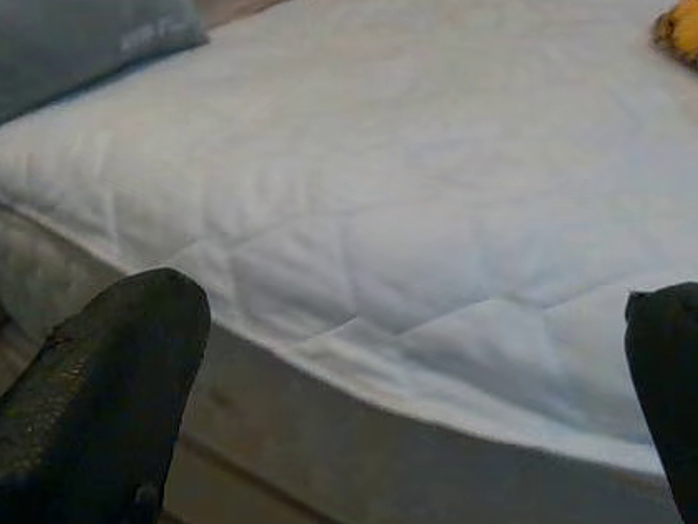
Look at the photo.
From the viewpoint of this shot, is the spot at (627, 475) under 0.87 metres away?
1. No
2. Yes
2. Yes
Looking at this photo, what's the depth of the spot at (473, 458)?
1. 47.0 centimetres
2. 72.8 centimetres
1. 47.0 centimetres
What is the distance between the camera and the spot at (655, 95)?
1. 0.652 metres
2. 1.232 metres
1. 0.652 metres
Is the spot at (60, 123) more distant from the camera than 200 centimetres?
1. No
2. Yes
1. No
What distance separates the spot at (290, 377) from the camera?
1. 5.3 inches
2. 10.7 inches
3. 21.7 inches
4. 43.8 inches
3. 21.7 inches
